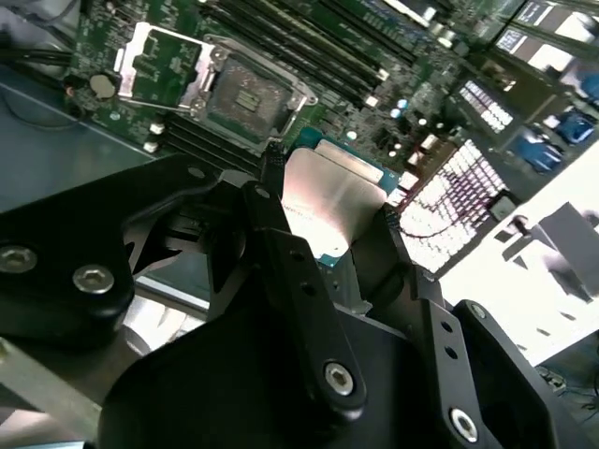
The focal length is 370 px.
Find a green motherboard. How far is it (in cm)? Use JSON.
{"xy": [231, 74], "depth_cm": 30.4}
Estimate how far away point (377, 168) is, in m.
0.14
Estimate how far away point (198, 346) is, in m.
0.07
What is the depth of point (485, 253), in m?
0.21
